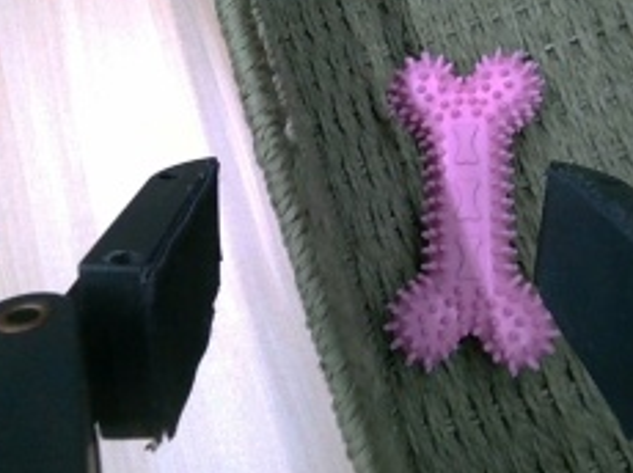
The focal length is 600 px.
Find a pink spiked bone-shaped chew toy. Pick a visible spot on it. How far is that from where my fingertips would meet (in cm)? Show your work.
Where the fingertips would meet: at (368, 191), depth ≈ 11.2 cm
Pink spiked bone-shaped chew toy: at (469, 295), depth ≈ 20.9 cm
Forward = object depth - fingertip depth = 20.9 - 11.2 = 9.7 cm
Right of the fingertips ≈ 4.3 cm
Down from the fingertips ≈ 4.2 cm
Total distance = √(forward² + right² + down²) = √(9.7² + 4.3² + 4.2²) = 11.4 cm
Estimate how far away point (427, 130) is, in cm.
22.7
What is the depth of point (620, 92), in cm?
24.2
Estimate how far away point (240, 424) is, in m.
0.24
